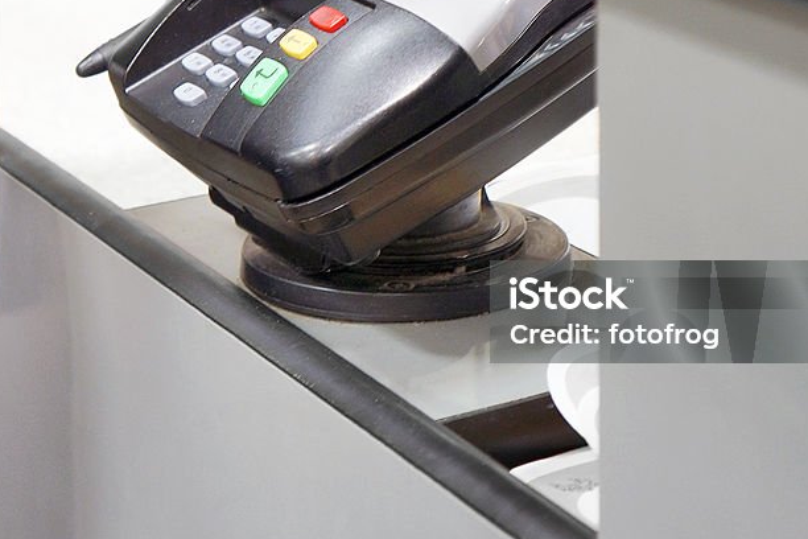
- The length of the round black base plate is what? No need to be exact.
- Probably 6 in.
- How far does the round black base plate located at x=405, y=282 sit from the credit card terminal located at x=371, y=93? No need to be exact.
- Straight line: 5 in.
